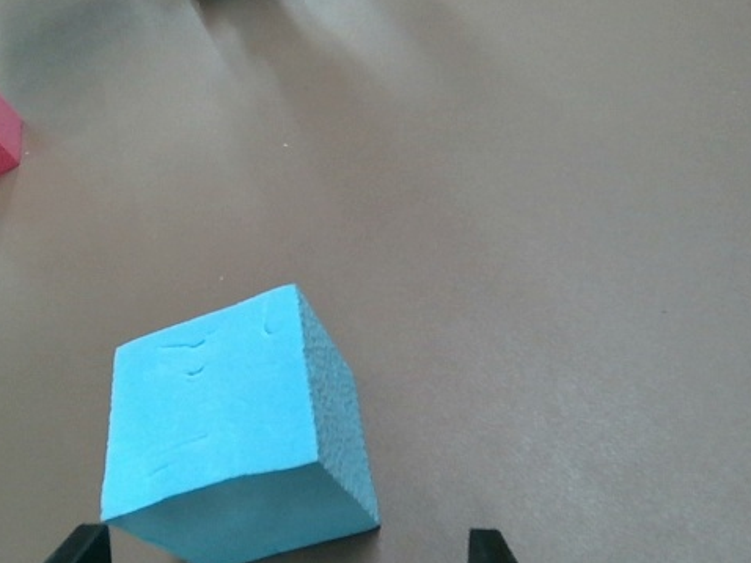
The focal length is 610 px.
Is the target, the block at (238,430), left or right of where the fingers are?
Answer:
Confirmed: left.
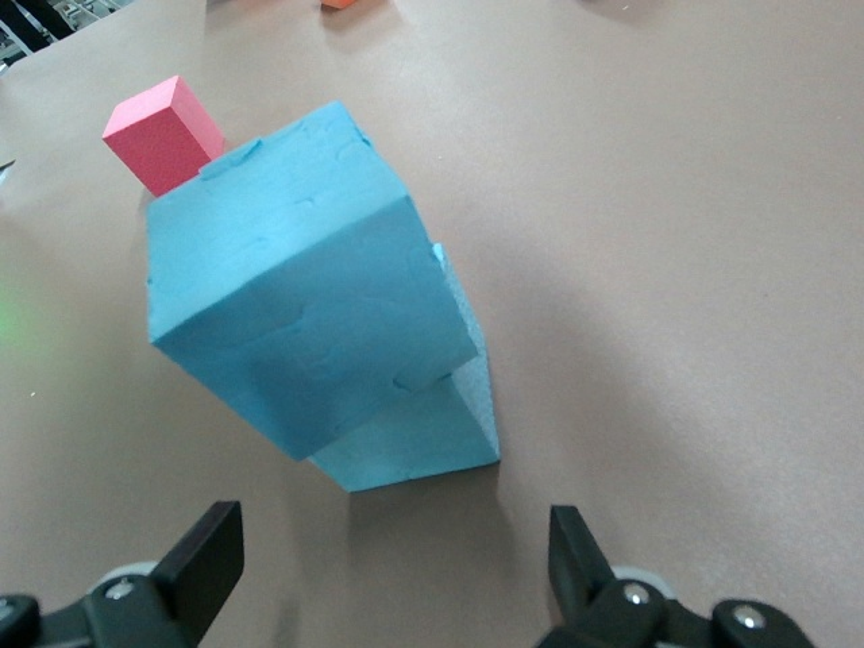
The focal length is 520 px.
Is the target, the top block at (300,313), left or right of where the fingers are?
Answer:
Confirmed: left.
